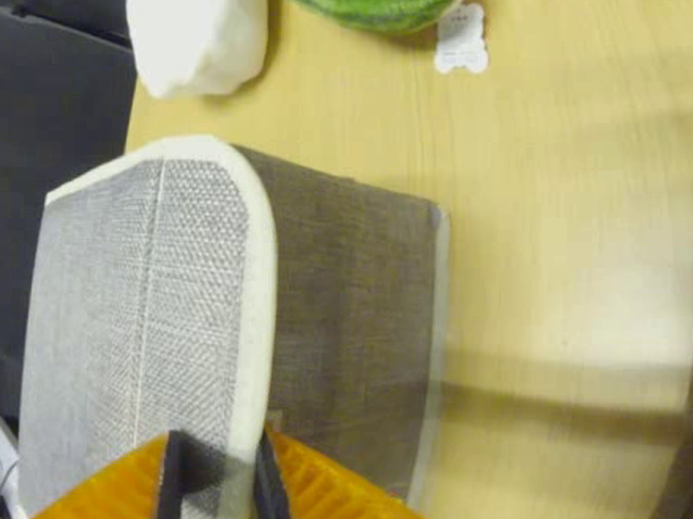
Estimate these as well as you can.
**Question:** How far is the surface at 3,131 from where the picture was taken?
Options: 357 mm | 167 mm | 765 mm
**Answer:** 765 mm

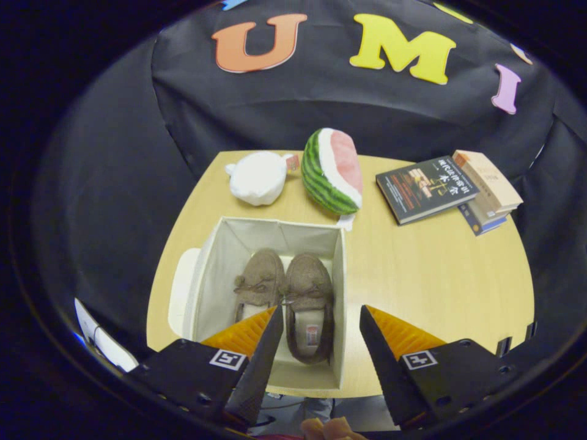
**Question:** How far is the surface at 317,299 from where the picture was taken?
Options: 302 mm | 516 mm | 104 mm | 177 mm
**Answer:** 302 mm

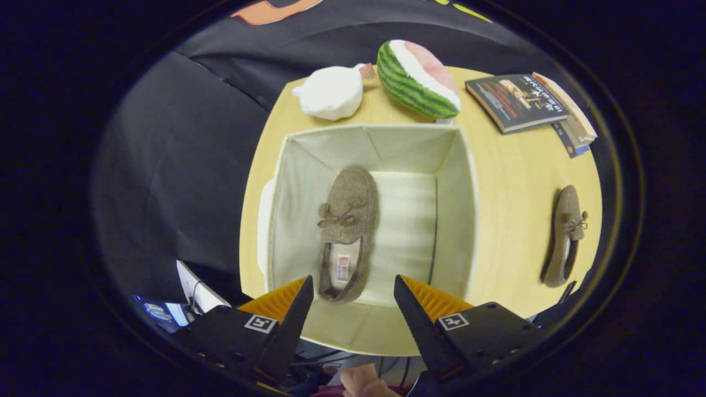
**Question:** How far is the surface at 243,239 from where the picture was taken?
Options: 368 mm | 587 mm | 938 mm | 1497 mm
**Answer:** 368 mm

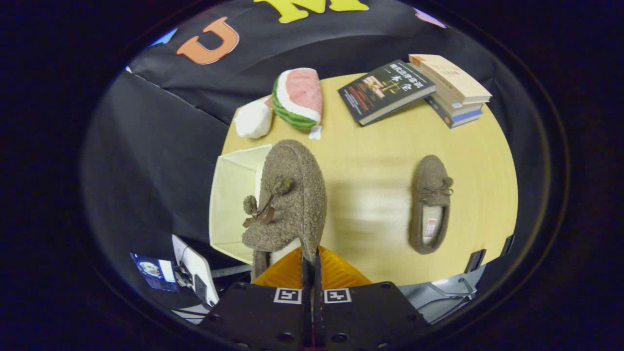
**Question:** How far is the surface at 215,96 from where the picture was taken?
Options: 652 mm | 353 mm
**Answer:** 652 mm

